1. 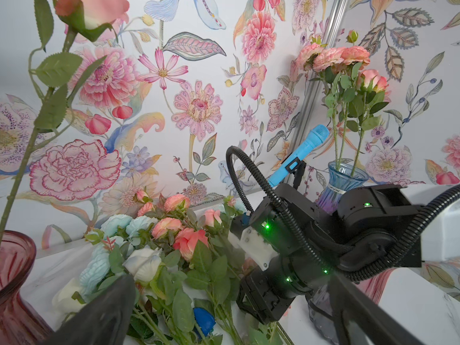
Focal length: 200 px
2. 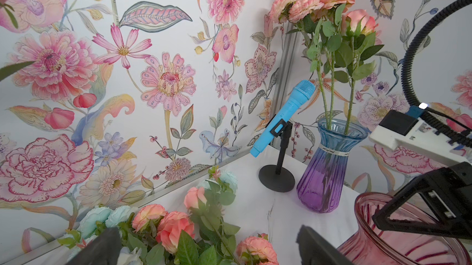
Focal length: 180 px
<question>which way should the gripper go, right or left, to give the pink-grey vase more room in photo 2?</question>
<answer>left</answer>
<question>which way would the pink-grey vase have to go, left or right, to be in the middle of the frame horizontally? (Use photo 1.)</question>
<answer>right</answer>
